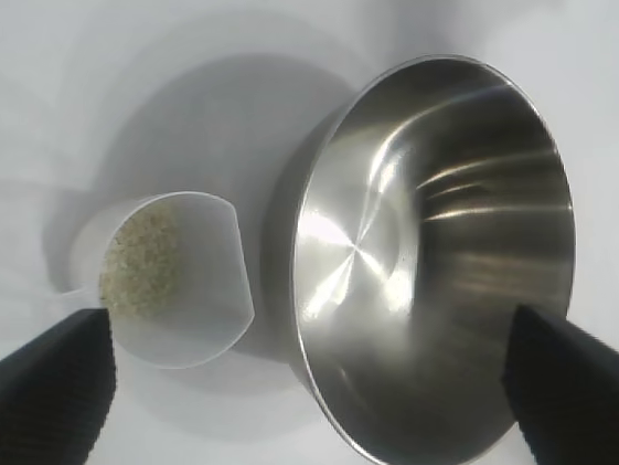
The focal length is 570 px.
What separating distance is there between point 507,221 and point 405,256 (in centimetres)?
7.4

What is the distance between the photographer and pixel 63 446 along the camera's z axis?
0.339 feet

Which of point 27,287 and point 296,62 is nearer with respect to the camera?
point 27,287

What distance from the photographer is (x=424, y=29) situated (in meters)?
0.433

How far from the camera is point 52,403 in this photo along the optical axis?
99 mm

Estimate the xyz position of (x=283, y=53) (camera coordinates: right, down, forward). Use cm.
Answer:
(-1.7, -11.5, 36.4)

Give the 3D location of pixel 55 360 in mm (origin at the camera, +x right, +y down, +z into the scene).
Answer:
(-43, 22, 99)

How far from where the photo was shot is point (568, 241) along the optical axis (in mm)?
364

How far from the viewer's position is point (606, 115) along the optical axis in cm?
56.5

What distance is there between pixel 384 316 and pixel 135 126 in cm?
21.4

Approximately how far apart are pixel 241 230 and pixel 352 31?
0.163 m

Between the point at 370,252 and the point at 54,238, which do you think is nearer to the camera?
the point at 54,238

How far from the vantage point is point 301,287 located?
0.377 meters

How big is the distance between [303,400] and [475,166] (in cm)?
19.4

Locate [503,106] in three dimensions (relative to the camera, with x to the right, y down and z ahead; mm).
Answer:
(117, -76, 342)

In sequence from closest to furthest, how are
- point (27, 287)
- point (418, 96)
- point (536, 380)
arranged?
point (536, 380) → point (27, 287) → point (418, 96)

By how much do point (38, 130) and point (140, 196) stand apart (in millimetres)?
60

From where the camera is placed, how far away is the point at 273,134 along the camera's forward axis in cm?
36.2

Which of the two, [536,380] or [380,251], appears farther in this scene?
[380,251]

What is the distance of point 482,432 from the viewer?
33.1 centimetres

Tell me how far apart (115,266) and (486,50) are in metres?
0.344

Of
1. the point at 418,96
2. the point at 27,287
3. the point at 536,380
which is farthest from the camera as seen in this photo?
the point at 418,96

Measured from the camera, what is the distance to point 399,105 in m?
0.357
